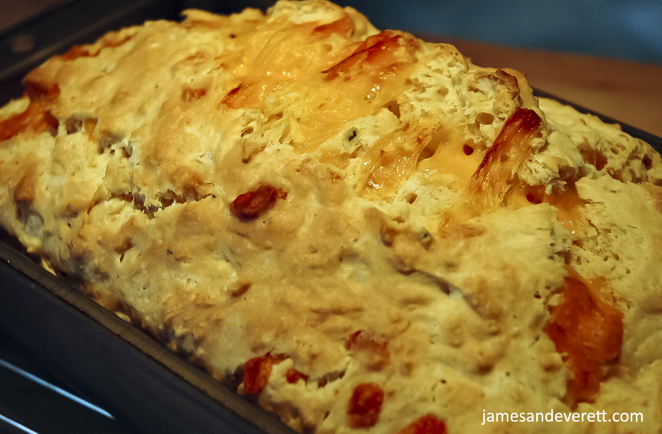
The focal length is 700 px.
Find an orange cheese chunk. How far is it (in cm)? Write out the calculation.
Pixel: (585, 334)
Endpoints: (576, 273), (588, 401)
Size in pixels = sqrt((588 - 576)^2 + (401 - 273)^2) = 129 px
True size: about 2.9 cm
Depth = focal length * true size / size in pixels = 700 * 2.9 / 129 = 15.7 cm
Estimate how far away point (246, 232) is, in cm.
17.5
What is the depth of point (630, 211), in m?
0.17
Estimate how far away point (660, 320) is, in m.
0.17
